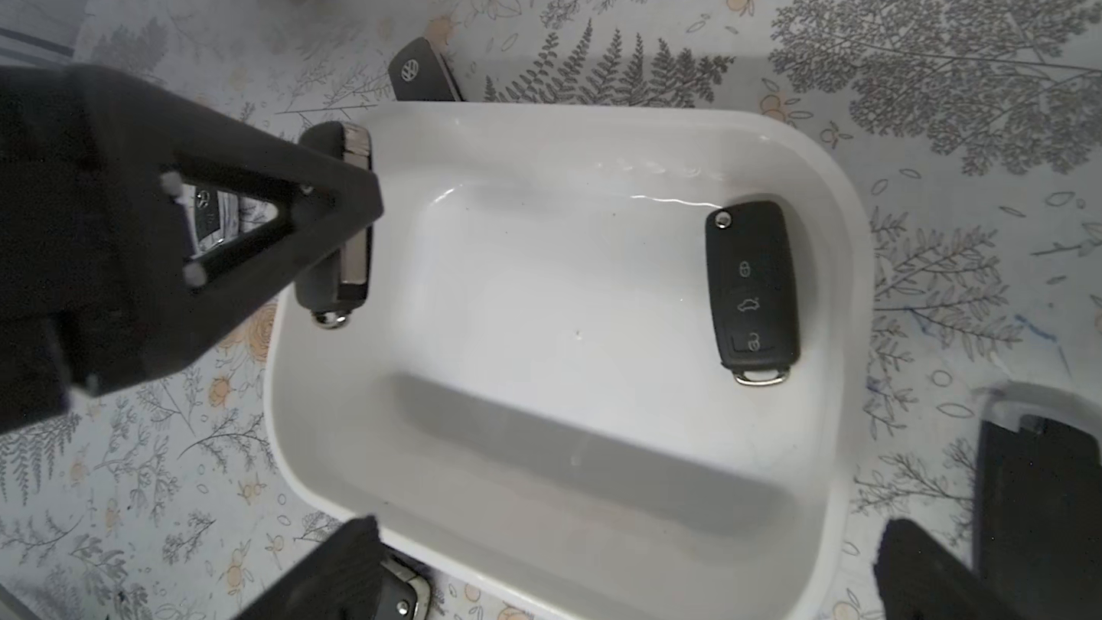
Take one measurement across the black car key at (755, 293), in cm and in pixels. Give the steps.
Real span ~ 3.3 cm
Edges: (710, 298), (795, 289)
Span in pixels = sqrt((795 - 710)**2 + (298 - 289)**2) = 85 px
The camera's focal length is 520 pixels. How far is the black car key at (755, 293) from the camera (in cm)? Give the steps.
Distance from the camera = focal length * real span / span in pixels = 520 * 3.3 / 85 = 20.2 cm
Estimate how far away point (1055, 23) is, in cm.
19.7
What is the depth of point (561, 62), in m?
0.278
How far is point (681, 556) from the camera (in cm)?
20.3
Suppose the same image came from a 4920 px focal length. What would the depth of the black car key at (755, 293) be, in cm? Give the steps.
Distance from the camera = focal length * real span / span in pixels = 4920 * 3.3 / 85 = 191.0 cm
